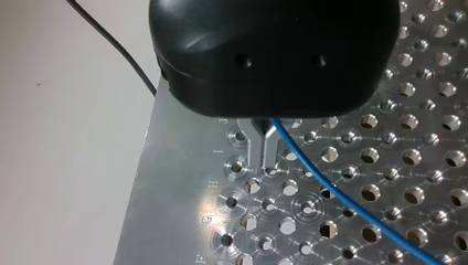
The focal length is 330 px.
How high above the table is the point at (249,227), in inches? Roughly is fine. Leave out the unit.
0
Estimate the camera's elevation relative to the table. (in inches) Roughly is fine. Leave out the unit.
7
